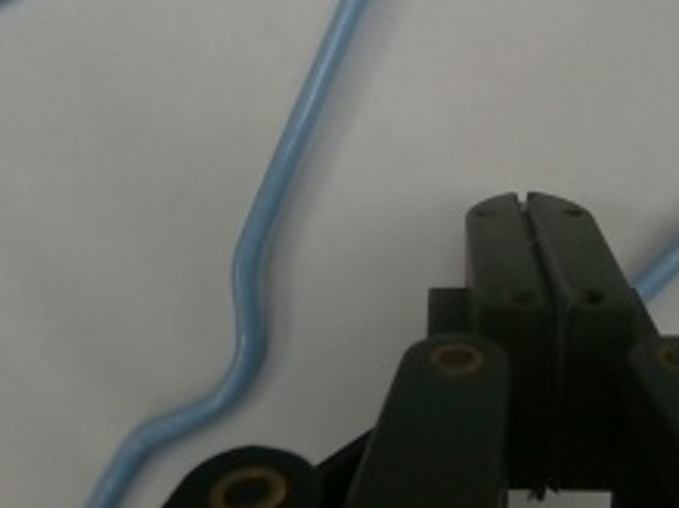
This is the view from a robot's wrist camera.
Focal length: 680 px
Which has the larger depth value, point (97, 63) or point (469, 69)?
point (97, 63)
How far does point (116, 261) lie from the point of view of this shot? In centimeters, please. Number only.
13.6
Point (29, 35) closer than 30 cm to the lens? Write 1 for yes and 0 for no.
1
